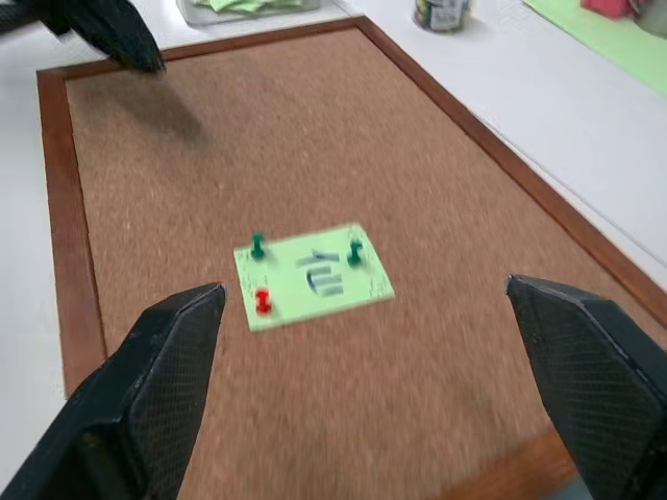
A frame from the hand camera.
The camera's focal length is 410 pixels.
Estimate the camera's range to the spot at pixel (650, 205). 28.4 centimeters
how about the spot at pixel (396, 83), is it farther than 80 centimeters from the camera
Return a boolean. False
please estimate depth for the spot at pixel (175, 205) 24.3 centimeters
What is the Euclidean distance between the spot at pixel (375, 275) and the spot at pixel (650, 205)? 21.4 centimeters
